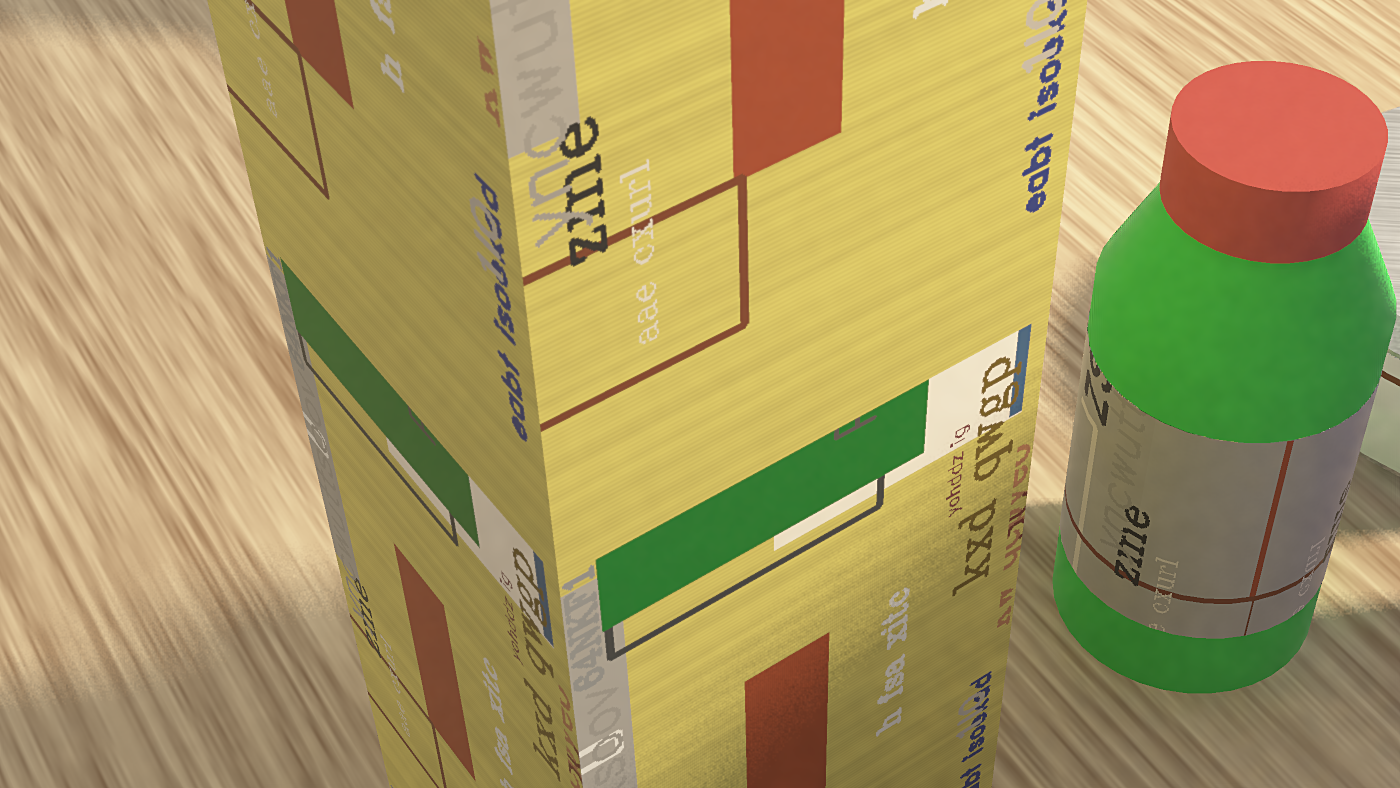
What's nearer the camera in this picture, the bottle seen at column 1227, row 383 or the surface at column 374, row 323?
surface at column 374, row 323

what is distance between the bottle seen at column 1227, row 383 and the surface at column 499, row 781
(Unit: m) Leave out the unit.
0.119

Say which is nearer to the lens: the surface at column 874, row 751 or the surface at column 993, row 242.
surface at column 993, row 242

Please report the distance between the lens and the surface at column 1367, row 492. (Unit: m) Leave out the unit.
0.384

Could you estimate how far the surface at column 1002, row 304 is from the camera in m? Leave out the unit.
0.233

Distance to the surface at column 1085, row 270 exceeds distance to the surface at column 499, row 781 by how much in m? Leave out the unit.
0.157

